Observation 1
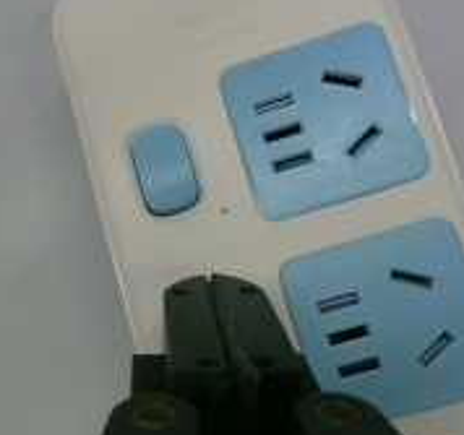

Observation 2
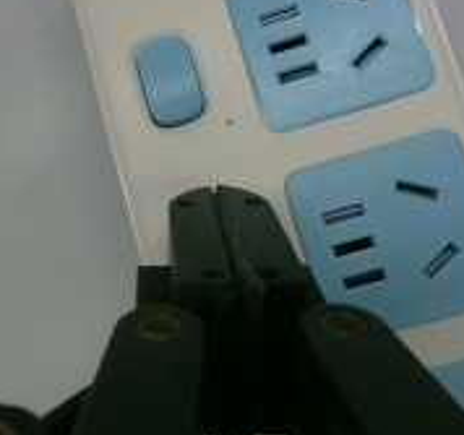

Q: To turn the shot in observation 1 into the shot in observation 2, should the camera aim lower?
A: Yes
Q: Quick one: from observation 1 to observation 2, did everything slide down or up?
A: Up
